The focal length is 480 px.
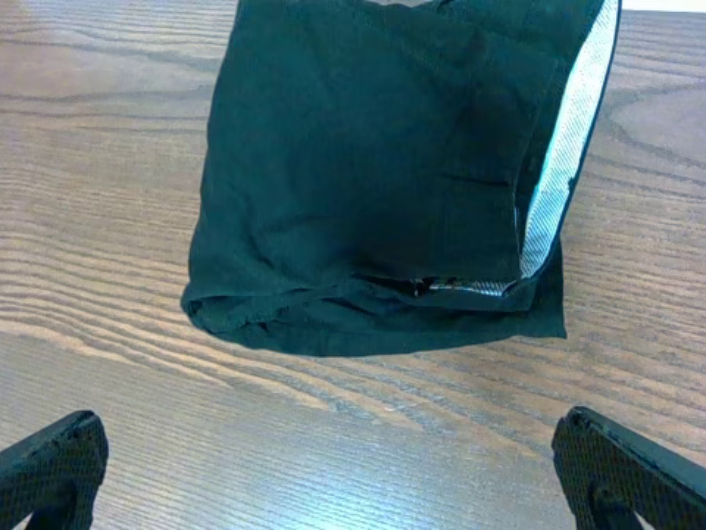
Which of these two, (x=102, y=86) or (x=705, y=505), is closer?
(x=705, y=505)

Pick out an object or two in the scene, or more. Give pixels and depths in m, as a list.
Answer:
- shorts (358,162): 0.315 m

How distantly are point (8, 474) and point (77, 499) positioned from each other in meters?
0.023

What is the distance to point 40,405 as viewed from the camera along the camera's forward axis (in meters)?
0.350

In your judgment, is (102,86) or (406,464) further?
(102,86)

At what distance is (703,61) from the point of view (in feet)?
1.217

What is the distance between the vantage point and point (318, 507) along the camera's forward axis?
1.012ft

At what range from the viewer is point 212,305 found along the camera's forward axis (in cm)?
33.0

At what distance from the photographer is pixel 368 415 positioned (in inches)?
12.67

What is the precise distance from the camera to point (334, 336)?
1.091 ft

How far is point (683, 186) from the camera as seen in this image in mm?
344

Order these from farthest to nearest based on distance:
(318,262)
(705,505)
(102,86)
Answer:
(102,86), (318,262), (705,505)

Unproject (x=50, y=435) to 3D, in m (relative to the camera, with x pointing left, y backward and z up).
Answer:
(0.050, -0.076, -0.028)

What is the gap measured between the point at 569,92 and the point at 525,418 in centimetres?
21.5

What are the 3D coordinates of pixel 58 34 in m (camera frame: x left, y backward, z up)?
(0.297, -0.464, 0.232)

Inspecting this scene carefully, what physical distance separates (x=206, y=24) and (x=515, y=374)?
0.406 m

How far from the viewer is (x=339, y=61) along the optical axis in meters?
0.327

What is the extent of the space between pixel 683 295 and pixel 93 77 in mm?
519
